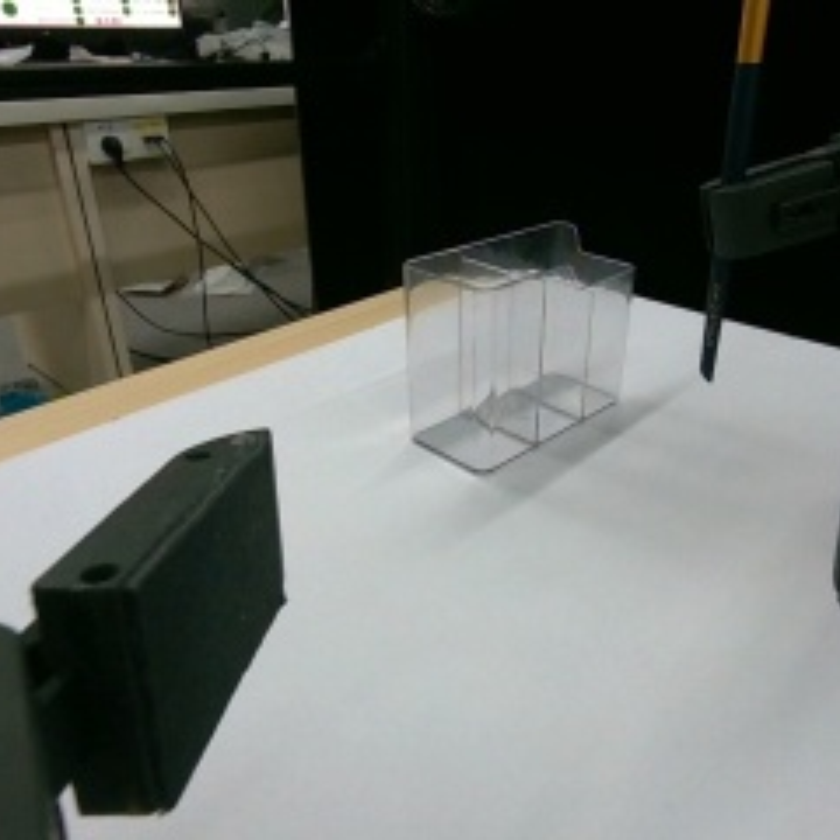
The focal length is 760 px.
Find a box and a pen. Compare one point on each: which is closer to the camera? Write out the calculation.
Box: pixel (512, 344), depth ≈ 37.1 cm
Pen: pixel (743, 127), depth ≈ 24.2 cm
Compare the depths: 24.2 < 37.1
Closer: pen
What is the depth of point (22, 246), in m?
1.42
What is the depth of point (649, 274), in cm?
115.6
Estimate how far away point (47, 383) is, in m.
1.82
